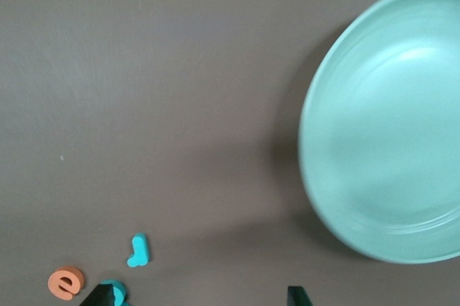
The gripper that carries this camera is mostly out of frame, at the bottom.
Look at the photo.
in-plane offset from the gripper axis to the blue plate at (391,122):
139mm to the right and 95mm up
